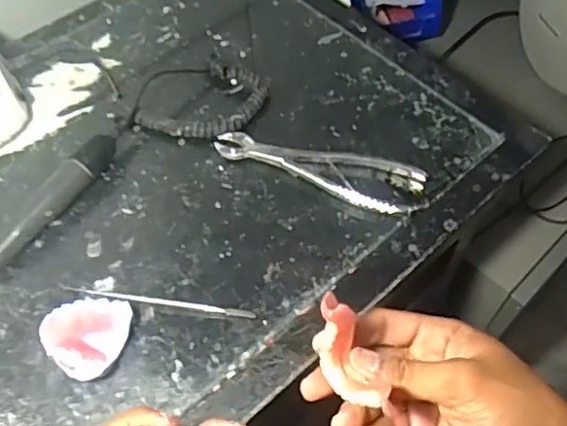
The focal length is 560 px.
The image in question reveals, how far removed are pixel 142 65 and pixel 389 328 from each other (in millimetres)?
411

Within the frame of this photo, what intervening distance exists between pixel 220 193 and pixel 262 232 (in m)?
0.06

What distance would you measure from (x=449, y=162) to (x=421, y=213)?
6.4 cm

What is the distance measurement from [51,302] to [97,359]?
0.256 feet

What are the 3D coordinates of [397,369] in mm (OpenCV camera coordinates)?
(64, 88, 310)

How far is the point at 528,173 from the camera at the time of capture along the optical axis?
67.9 cm

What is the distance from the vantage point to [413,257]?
0.47 m

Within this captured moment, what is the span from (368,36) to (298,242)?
0.894 feet

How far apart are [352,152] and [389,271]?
12.3 centimetres

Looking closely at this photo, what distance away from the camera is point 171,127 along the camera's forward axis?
53.8 cm

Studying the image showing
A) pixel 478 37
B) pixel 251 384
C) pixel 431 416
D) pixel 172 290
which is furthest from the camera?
pixel 478 37

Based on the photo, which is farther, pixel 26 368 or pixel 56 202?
pixel 56 202

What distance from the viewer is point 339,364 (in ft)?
1.04

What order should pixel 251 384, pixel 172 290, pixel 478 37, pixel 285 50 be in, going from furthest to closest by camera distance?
pixel 478 37 → pixel 285 50 → pixel 172 290 → pixel 251 384

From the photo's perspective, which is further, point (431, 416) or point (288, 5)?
point (288, 5)

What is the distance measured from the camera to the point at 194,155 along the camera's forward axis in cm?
53.1

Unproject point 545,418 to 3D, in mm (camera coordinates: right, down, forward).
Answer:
(135, 107, 280)

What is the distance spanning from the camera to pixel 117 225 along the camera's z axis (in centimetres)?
49.5

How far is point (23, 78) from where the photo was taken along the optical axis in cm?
59.4

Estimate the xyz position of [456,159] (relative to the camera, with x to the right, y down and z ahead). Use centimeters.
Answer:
(16.4, -5.1, 52.0)

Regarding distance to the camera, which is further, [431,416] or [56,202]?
[56,202]

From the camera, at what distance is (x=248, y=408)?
0.41 meters

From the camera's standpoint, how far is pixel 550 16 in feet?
2.42
